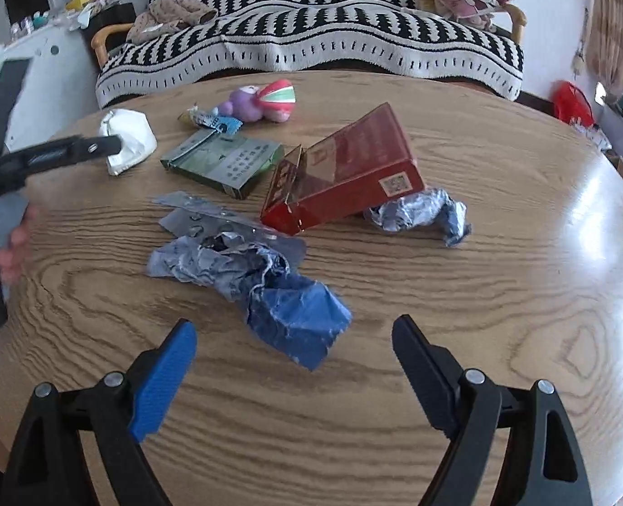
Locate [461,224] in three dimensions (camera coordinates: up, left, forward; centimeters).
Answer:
(1.6, -8.8, 14.6)

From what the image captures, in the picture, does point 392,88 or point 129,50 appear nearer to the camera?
point 392,88

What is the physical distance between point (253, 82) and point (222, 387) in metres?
0.382

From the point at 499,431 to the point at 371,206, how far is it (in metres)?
0.142

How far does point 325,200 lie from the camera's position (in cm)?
13.9

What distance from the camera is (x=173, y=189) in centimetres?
21.0

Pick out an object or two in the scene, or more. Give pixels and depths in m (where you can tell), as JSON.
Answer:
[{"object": "wooden bench", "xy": [119, 33]}, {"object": "crumpled blue wrapper", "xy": [276, 296], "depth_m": 0.109}, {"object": "flat green box", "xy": [226, 165], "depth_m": 0.202}, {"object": "silvery blister sheet", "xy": [204, 219]}, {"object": "red carton", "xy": [353, 169], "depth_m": 0.129}, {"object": "small yellow-and-blue wrapper", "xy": [213, 120], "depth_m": 0.235}]

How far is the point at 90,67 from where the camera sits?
96.4cm

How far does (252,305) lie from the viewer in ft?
0.366

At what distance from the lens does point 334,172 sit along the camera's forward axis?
5.41 inches

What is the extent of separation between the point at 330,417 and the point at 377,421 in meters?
0.022

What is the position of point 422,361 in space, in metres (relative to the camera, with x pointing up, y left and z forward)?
(-0.036, -0.038, 0.084)

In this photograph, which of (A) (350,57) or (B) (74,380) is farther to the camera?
(A) (350,57)

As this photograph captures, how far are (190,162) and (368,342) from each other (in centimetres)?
19.2

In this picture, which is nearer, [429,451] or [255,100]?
[429,451]

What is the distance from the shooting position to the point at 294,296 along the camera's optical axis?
0.353 feet

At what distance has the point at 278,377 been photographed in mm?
125

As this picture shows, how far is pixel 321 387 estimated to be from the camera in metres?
0.121
